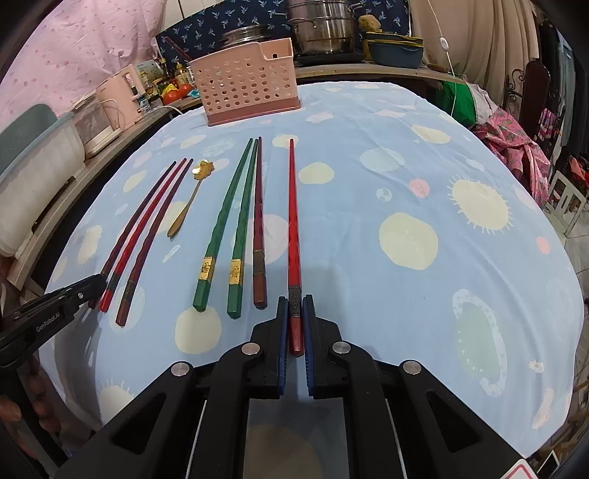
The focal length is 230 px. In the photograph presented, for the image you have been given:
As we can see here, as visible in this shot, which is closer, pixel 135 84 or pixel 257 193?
pixel 257 193

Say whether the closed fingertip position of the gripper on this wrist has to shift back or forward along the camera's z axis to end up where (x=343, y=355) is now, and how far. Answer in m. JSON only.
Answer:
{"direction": "back", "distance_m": 0.062}

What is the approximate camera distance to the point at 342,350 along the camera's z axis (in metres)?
0.069

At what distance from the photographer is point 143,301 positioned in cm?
14.5

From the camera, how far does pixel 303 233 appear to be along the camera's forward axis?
0.530 ft

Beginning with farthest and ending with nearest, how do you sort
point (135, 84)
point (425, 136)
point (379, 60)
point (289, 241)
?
point (379, 60), point (135, 84), point (425, 136), point (289, 241)

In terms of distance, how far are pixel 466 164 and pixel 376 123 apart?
13.4 centimetres

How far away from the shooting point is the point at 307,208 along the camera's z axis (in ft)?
0.581

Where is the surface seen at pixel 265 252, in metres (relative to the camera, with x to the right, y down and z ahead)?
(-0.021, 0.003, 0.156)

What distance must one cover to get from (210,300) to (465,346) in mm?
158

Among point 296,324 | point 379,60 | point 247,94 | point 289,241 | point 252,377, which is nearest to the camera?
point 252,377

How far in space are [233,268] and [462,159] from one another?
26.0 cm

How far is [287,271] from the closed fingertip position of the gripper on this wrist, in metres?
0.027

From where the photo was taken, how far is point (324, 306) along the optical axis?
125 millimetres

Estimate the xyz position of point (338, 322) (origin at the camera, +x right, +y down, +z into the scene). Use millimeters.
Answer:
(23, 40, 118)

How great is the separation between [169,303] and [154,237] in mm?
85

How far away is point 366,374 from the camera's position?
0.188 feet

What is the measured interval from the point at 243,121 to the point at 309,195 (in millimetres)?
258

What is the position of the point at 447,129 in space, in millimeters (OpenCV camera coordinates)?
(220, -171, 244)

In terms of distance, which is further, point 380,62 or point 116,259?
point 380,62

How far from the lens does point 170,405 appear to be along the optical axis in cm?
4.2

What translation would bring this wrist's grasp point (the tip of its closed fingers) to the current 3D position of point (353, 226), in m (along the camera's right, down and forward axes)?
(0.039, -0.052, 0.029)

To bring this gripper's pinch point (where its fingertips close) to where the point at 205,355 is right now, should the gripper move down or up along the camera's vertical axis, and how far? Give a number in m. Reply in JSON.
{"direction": "down", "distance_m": 0.026}

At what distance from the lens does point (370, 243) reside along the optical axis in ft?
0.481

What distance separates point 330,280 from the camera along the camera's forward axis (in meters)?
0.135

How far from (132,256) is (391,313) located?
22.3 centimetres

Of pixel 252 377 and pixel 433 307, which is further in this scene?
pixel 433 307
